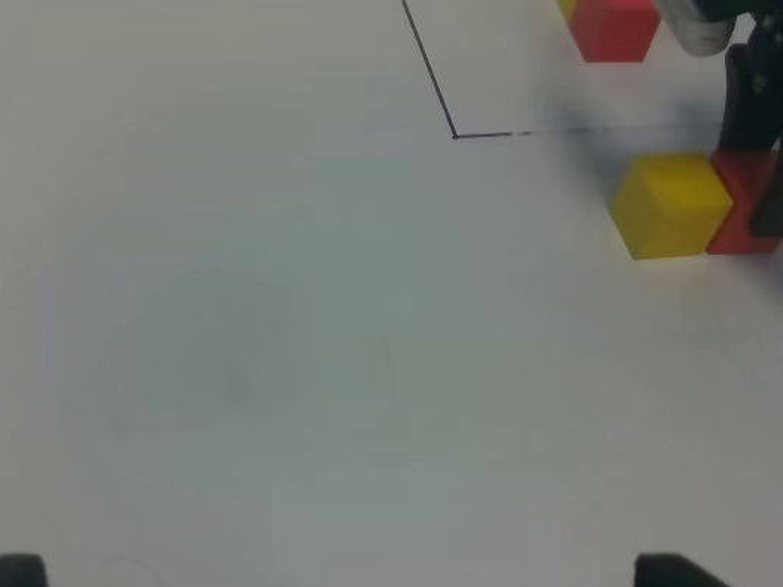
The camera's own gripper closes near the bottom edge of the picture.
> How much left-right adjustment before the fingers are lined up with the yellow block @ (671, 201)?
right 17.4cm
> Moving forward 10cm along where it's aimed, does the hand stay short of the yellow block @ (671, 201)?
yes
